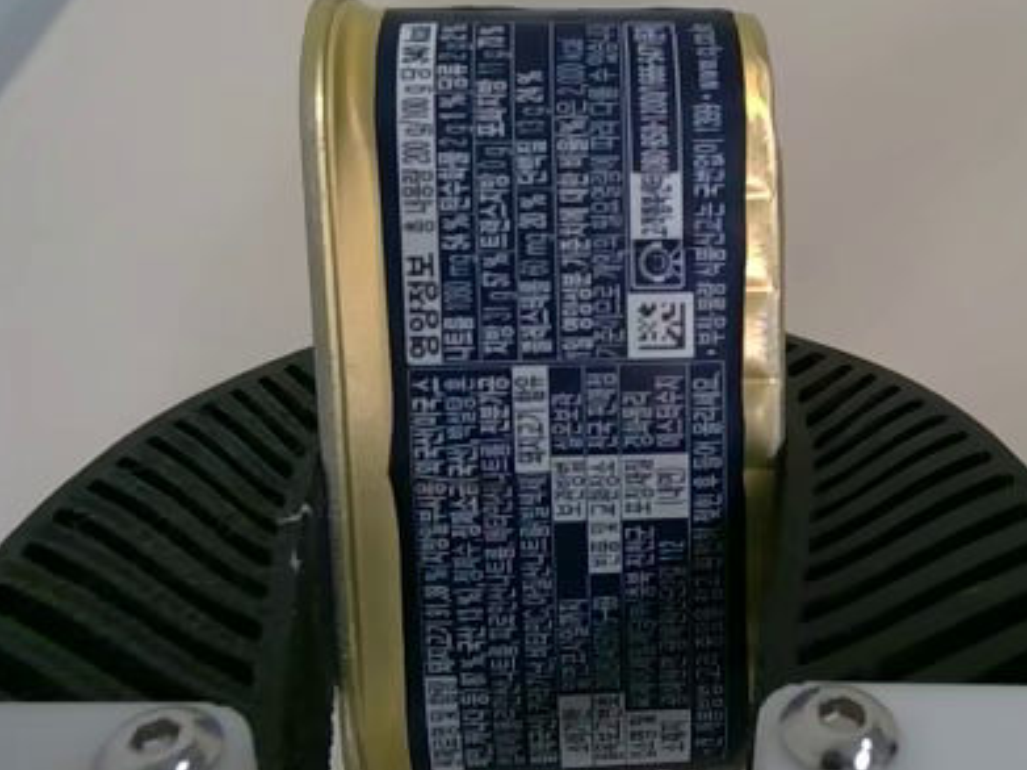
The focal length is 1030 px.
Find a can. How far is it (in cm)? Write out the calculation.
Position in the image: (560, 398)
Edges: (321, 404), (783, 378)
Size in the image = √((783 − 321)² + (404 − 378)²) = 463 px
Actual size ≈ 4.7 cm
Depth = focal length × actual size / size in the image = 1030 × 4.7 / 463 = 10.5 cm
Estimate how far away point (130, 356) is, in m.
0.344
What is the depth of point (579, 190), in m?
0.103
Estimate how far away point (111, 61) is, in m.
0.379
